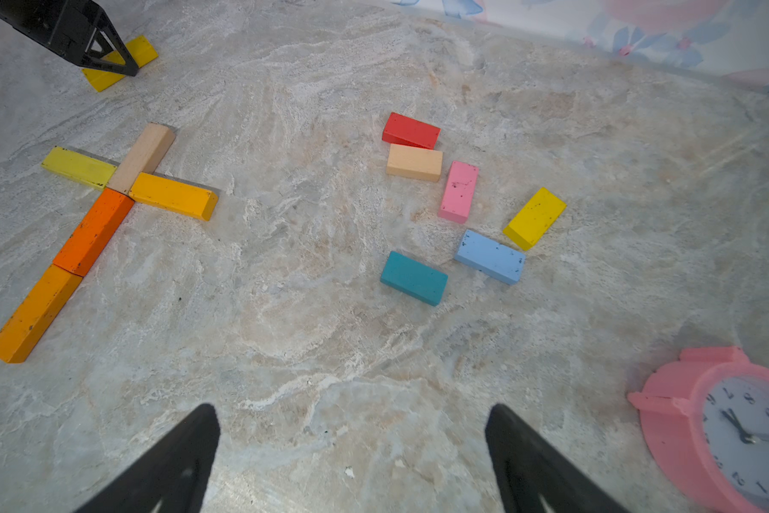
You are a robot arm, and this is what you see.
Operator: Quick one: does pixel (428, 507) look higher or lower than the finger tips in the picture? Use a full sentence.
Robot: Pixel (428, 507) is lower in the picture.
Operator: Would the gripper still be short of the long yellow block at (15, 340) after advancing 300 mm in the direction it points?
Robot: No
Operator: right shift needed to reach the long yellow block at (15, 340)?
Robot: No
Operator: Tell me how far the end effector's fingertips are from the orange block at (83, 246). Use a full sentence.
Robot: The orange block at (83, 246) sits 349 mm from the gripper's fingertips.
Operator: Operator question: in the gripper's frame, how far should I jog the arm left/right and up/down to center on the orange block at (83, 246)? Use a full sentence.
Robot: To center the orange block at (83, 246) on the tool axis, the gripper moves 281 mm to the left and 36 mm down.
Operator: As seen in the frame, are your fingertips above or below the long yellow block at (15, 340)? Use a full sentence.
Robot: The fingertips appear below the long yellow block at (15, 340) in the frame.
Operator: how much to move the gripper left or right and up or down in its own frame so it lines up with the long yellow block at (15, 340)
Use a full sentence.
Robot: The alignment correction needed for the long yellow block at (15, 340) in gripper coordinates is 318 mm to the left and 97 mm down.
